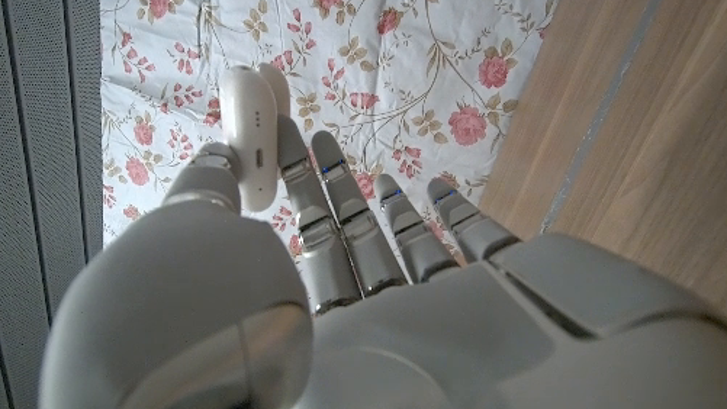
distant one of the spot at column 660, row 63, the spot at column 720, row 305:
the spot at column 660, row 63
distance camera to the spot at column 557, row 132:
37.4 centimeters
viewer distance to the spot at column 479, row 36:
54.5 centimeters
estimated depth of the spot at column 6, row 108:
105.7 centimeters
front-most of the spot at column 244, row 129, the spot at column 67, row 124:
the spot at column 244, row 129
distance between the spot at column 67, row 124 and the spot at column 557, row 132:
170.7 centimeters
